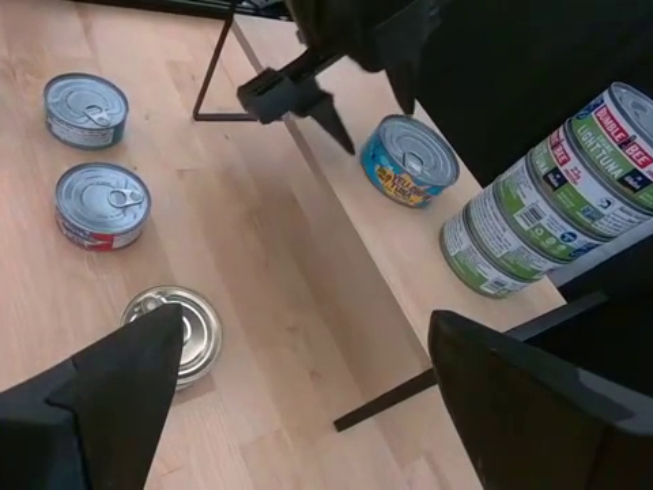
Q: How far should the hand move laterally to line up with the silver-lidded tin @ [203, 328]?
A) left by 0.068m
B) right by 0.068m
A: A) left by 0.068m
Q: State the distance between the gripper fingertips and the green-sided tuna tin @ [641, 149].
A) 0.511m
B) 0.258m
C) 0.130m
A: B) 0.258m
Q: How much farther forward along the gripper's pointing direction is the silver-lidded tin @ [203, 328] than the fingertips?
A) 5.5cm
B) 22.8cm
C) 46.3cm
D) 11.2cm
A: B) 22.8cm
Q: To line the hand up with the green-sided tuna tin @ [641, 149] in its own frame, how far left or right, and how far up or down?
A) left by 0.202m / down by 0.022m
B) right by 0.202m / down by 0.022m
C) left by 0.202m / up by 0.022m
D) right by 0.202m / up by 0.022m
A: D) right by 0.202m / up by 0.022m
